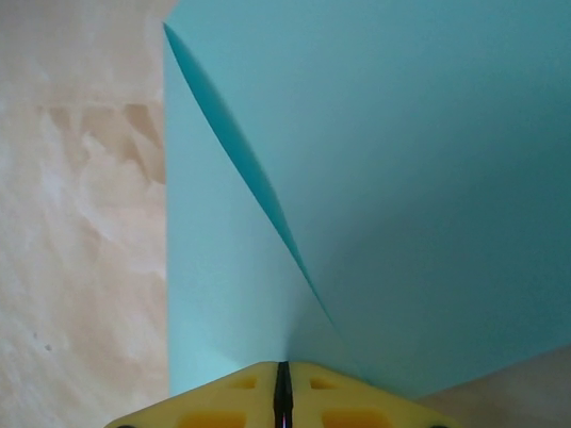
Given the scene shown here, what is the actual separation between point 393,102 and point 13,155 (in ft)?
0.461

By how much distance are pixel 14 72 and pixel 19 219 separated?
56 mm

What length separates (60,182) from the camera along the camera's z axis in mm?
138

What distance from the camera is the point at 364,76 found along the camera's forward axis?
7.6cm

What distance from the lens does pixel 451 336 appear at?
7.9 cm

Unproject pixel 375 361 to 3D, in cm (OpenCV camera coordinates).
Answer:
(1.9, 3.1, 8.8)

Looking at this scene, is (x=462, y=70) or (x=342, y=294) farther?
(x=342, y=294)

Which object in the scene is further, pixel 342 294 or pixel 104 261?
pixel 104 261

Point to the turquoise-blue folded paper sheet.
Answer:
[400, 177]

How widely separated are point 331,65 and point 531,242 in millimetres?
46

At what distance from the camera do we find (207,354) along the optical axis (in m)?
0.116

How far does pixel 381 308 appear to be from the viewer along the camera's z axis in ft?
0.277

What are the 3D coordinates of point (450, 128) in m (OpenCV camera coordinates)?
(0.027, -0.014, 0.070)

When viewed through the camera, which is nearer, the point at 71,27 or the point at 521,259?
the point at 521,259

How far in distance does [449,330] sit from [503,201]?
27 mm

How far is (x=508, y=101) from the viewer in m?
0.065

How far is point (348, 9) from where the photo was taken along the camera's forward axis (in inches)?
2.94

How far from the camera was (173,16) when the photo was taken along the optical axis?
9.6 cm

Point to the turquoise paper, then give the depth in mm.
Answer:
(421,155), 74 mm
